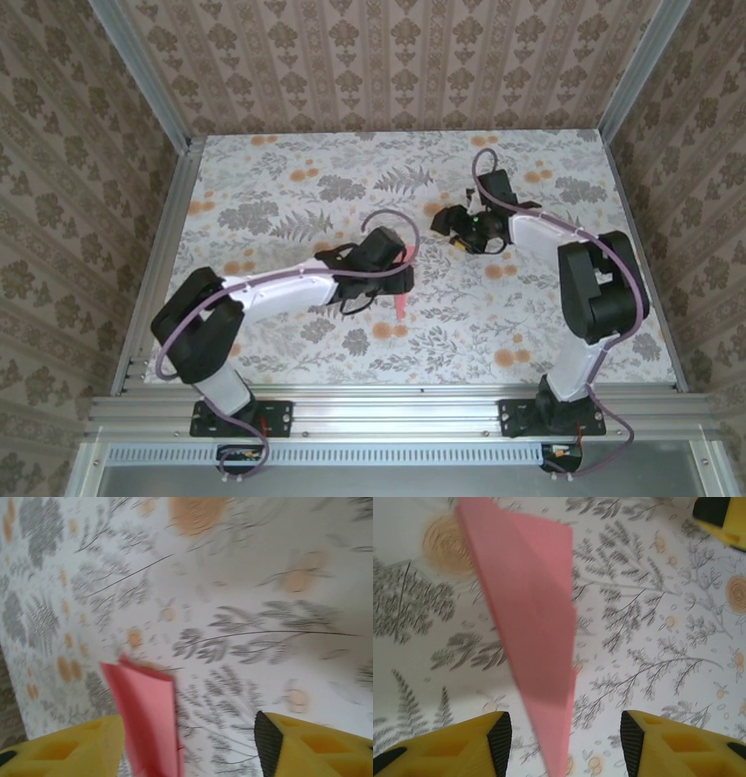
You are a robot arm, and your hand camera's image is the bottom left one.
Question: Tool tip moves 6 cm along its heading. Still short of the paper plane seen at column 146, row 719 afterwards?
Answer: Yes.

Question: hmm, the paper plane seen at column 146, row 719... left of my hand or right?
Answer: Left.

